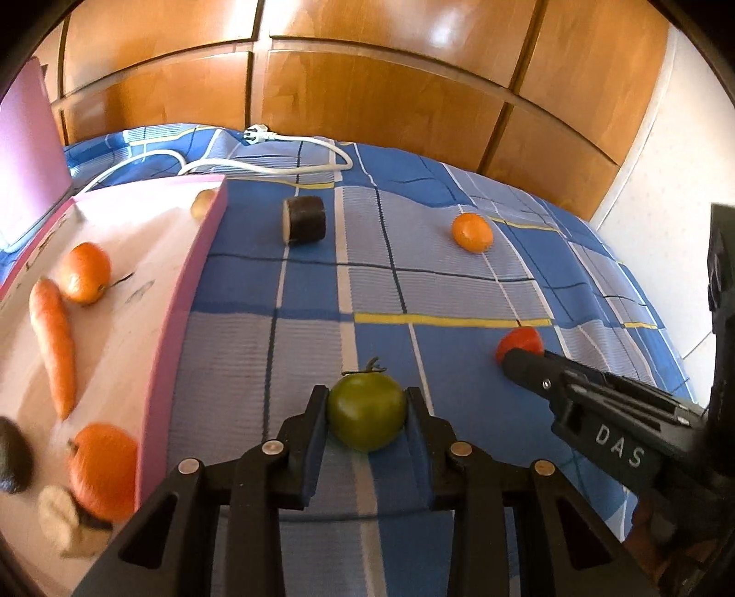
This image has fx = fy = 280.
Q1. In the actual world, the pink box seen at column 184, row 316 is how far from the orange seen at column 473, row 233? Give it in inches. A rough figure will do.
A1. 9 inches

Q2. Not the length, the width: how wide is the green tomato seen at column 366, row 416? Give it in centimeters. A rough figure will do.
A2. 3 centimeters

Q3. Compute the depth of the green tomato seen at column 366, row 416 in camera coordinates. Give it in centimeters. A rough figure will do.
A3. 10 centimeters

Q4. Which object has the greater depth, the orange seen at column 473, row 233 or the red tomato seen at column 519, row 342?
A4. the orange

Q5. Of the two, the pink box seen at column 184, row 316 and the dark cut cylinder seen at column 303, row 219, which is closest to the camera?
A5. the pink box

